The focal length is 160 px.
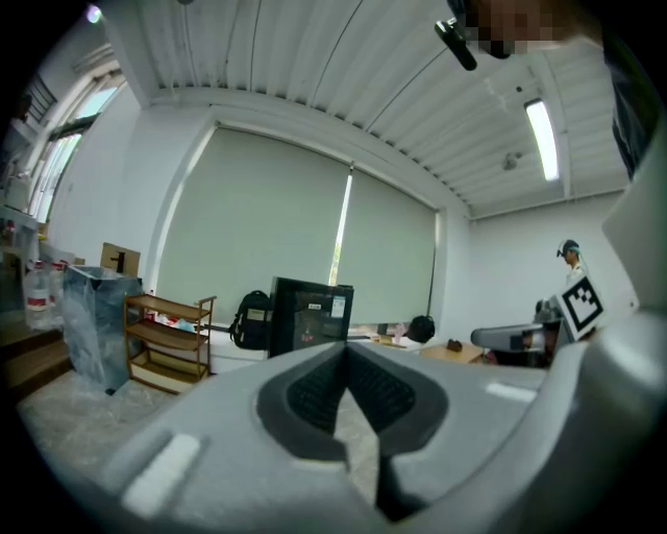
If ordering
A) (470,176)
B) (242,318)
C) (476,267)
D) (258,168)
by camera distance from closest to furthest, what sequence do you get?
(242,318), (258,168), (470,176), (476,267)

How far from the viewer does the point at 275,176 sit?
145.9 centimetres

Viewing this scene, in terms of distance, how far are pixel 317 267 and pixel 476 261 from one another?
3.132 m

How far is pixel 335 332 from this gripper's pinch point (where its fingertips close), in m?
0.699

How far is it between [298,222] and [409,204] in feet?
5.573

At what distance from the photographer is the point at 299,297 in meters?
0.681

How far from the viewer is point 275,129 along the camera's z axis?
1.345 meters

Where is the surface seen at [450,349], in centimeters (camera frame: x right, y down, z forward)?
(126.1, 94.8, 144.5)

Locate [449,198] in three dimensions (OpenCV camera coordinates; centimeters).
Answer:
(195.2, -120.0, 233.4)

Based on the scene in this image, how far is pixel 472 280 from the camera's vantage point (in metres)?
2.596

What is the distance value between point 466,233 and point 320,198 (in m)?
2.905

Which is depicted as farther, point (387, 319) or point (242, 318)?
point (387, 319)

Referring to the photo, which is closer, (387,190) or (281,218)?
(281,218)

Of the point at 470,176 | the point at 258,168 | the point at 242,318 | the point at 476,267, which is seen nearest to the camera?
the point at 242,318

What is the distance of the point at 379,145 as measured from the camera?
169.0 centimetres

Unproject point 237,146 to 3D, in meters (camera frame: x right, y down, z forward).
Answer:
(-1.099, -1.290, 1.276)

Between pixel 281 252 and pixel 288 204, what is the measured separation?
19.74 inches

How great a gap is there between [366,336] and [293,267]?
121.1cm

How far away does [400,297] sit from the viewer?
207.6cm

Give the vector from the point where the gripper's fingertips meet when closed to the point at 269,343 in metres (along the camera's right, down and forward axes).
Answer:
(-0.317, 0.290, 0.514)

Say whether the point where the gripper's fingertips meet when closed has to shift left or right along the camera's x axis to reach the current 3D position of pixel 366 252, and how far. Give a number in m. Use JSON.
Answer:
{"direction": "right", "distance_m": 0.314}

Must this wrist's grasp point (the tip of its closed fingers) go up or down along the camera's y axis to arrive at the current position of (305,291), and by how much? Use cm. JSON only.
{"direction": "down", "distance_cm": 6.0}

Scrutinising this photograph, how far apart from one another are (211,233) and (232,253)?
29.1 cm

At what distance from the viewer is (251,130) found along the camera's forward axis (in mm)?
1308

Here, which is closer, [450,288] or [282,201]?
[282,201]

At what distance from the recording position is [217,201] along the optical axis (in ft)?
4.001

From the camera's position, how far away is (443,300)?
2185 mm
